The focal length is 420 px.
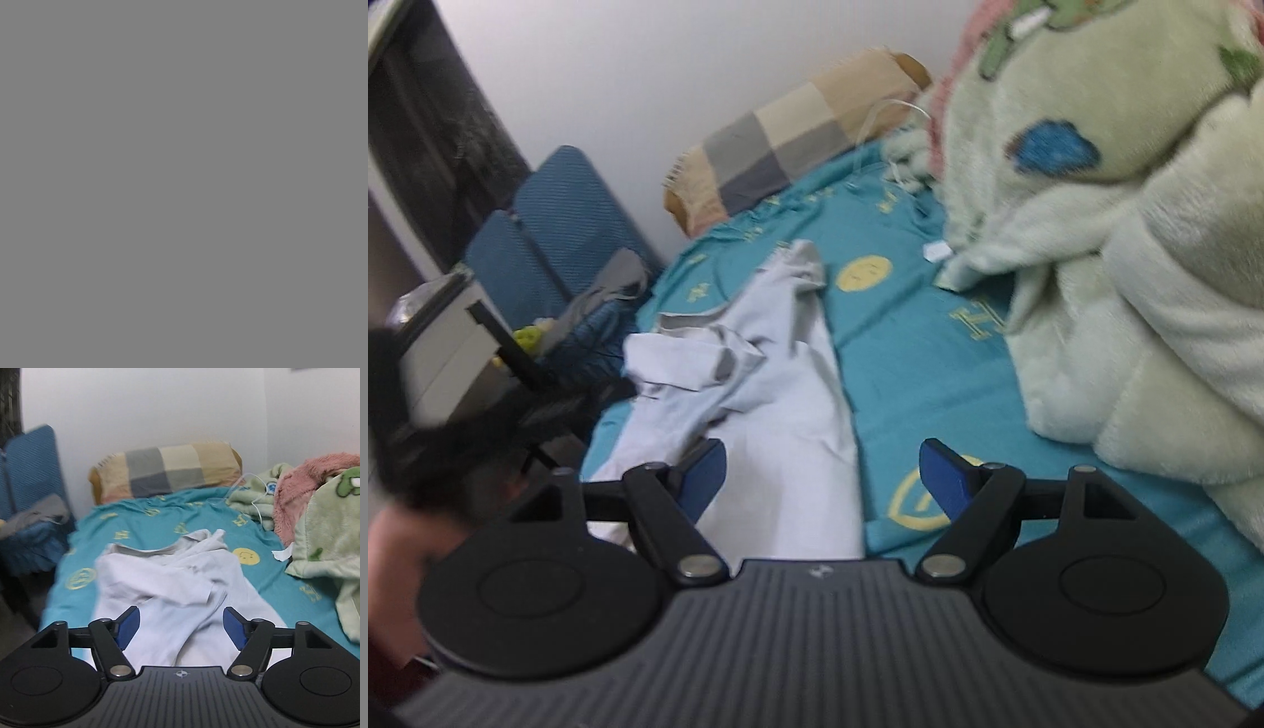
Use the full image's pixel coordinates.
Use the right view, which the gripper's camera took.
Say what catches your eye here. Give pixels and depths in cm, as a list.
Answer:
- green plush blanket (1123, 281): 15.0 cm
- shirt (759, 393): 36.3 cm

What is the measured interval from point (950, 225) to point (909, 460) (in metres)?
0.256

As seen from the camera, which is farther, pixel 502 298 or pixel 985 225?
pixel 502 298

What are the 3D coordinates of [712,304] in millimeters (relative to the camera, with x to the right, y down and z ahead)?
(-177, -74, 654)

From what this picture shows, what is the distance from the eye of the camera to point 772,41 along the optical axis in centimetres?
97.4

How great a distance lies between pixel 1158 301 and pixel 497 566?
0.704 ft

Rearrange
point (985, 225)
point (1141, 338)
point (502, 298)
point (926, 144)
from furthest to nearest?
point (502, 298) → point (926, 144) → point (985, 225) → point (1141, 338)

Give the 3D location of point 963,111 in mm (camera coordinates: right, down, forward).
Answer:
(134, -228, 336)

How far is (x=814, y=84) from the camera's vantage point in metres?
0.921

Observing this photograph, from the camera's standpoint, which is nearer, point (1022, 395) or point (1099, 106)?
point (1099, 106)

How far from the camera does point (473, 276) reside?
125.1cm

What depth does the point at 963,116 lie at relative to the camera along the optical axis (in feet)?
1.111

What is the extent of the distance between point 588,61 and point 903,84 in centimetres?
99.8

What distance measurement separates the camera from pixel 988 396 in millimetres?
287

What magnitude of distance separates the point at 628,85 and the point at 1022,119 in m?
1.289

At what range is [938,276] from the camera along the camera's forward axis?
0.427m

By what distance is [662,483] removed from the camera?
9.0 centimetres

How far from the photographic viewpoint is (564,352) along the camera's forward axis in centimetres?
105.6
